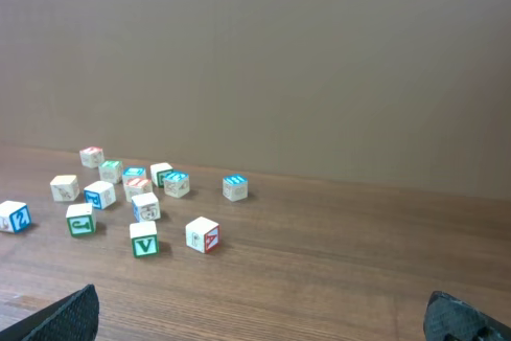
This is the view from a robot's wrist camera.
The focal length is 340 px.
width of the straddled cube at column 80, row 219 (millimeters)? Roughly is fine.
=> Around 34 millimeters.
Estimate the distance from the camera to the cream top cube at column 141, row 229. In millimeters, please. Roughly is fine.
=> Around 399 millimeters.
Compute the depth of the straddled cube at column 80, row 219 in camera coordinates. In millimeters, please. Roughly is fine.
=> Around 427 millimeters.
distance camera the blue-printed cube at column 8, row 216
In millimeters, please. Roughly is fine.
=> Around 424 millimeters.
